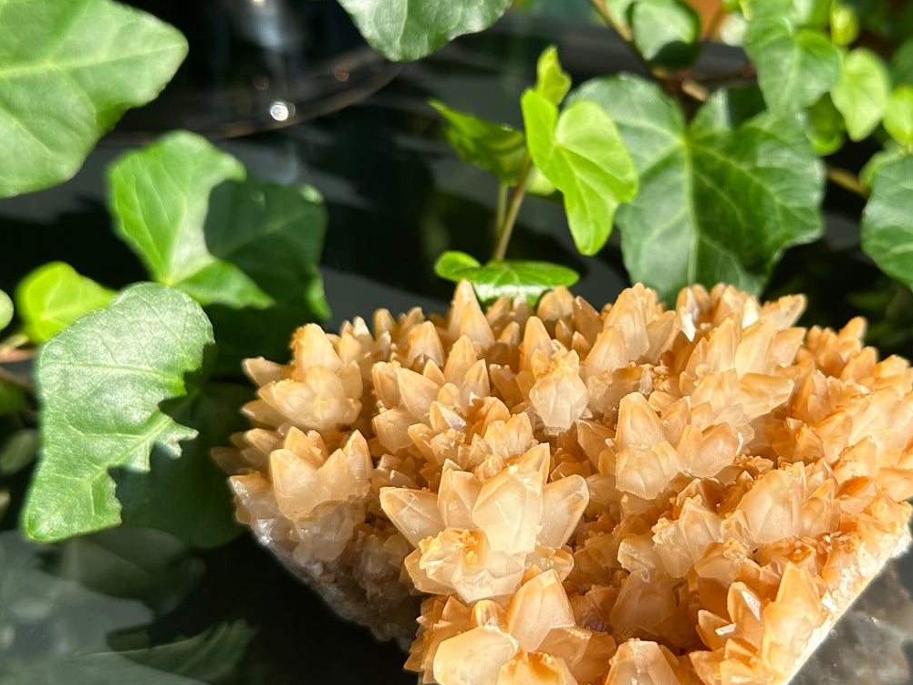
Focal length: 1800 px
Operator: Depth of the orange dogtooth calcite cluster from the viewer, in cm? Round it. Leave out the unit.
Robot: 33
